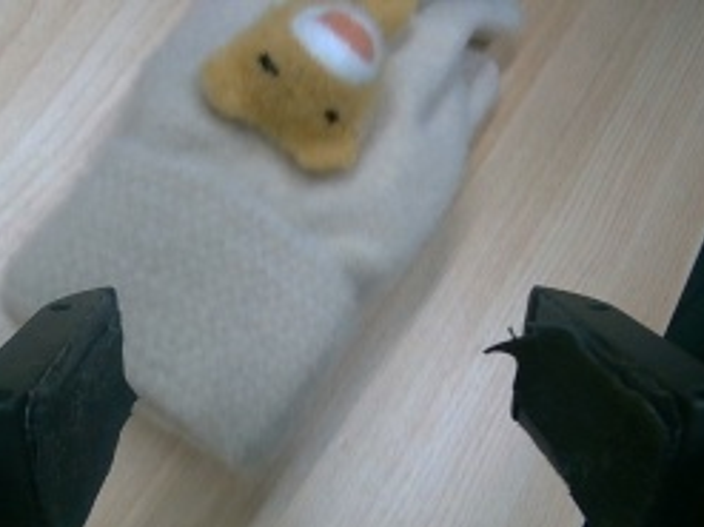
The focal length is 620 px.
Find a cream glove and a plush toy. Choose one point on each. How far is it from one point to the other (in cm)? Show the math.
Cream glove: at (246, 249), depth ≈ 14.7 cm
Plush toy: at (292, 75), depth ≈ 13.7 cm
Offset in the image plane ≈ 3.9 cm
Depth offset = 14.7 - 13.7 = 1.0 cm
Distance = √(offset in the image plane² + depth offset²) = √(3.9² + 1.0²) = 4.0 cm
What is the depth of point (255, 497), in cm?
16.3
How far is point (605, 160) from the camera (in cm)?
22.1
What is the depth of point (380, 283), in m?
0.156
